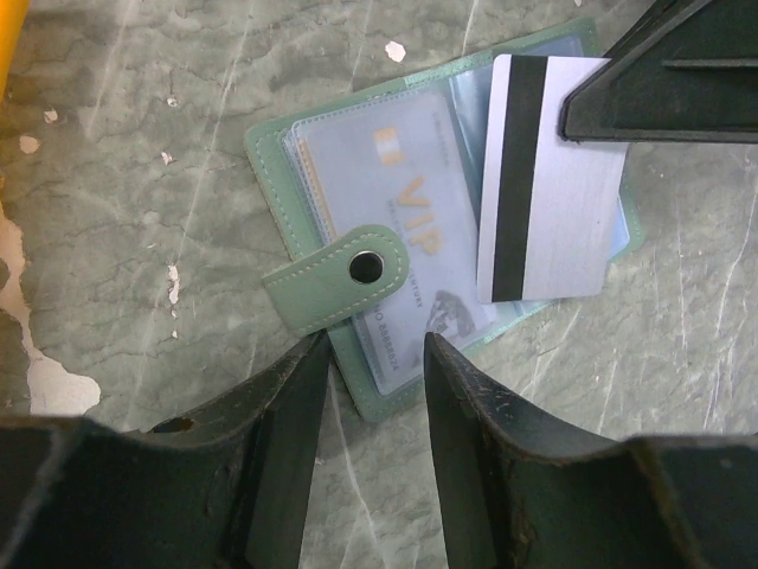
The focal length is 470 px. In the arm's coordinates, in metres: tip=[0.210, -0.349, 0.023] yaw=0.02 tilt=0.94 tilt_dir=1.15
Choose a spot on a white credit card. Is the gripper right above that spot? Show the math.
White credit card: at (380, 160)
Spot straight below the gripper: (368, 342)
Error right in the image: about 0.001 m
Error up in the image: about 0.060 m
Image right, in the arm's axes = (cos(yaw), sin(yaw)) = (cos(0.02), sin(0.02)) = (1.000, 0.020)
Image up, in the arm's axes = (-sin(yaw), cos(yaw)) = (-0.020, 1.000)
Move = error right * image right + error up * image up = 0.001 * (1.000, 0.020) + 0.060 * (-0.020, 1.000) = (0.000, 0.060) m
Target = tip + move = (0.210, -0.349) + (0.000, 0.060) = (0.210, -0.289) m
Distance to move = sqrt(0.000^2 + 0.060^2) = 0.060 m
Lined up (within 0.02 m)? 0.060 >= 0.02, so no
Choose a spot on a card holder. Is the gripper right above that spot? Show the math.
Card holder: at (272, 142)
Spot straight below the gripper: (368, 342)
Error right in the image: about -0.031 m
Error up in the image: about 0.064 m
Image right, in the arm's axes = (cos(yaw), sin(yaw)) = (cos(0.02), sin(0.02)) = (1.000, 0.020)
Image up, in the arm's axes = (-sin(yaw), cos(yaw)) = (-0.020, 1.000)
Move = error right * image right + error up * image up = -0.031 * (1.000, 0.020) + 0.064 * (-0.020, 1.000) = (-0.032, 0.063) m
Target = tip + move = (0.210, -0.349) + (-0.032, 0.063) = (0.178, -0.286) m
Distance to move = sqrt((-0.032)^2 + 0.063^2) = 0.071 m
Lined up (within 0.02 m)? 0.071 >= 0.02, so no
